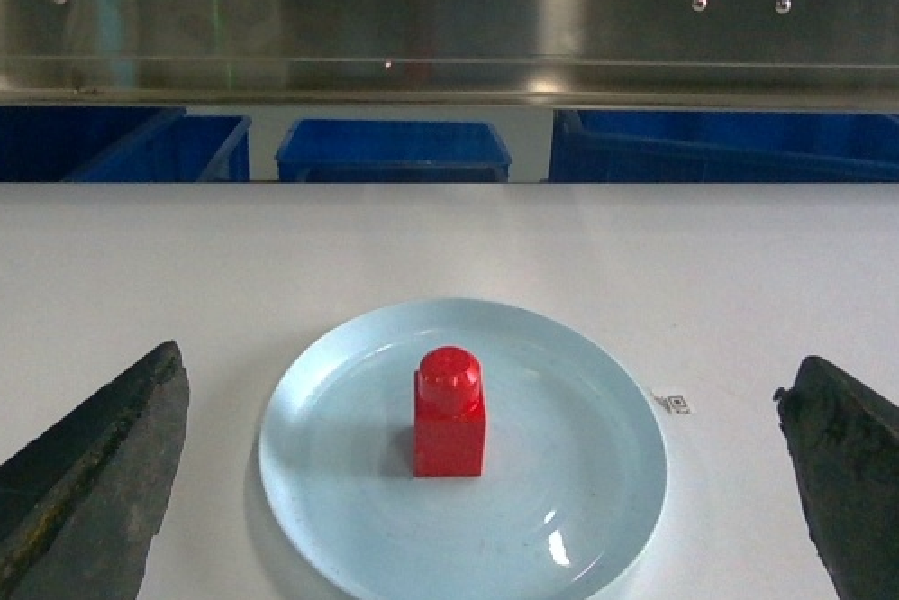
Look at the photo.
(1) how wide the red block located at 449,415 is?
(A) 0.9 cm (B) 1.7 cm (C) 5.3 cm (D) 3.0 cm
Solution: D
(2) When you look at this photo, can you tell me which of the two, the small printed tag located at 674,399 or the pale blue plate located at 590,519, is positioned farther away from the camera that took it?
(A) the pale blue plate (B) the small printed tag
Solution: B
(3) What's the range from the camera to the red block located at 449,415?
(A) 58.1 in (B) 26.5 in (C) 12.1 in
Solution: C
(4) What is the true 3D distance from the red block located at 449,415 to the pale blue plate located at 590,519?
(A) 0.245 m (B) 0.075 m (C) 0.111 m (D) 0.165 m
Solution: B
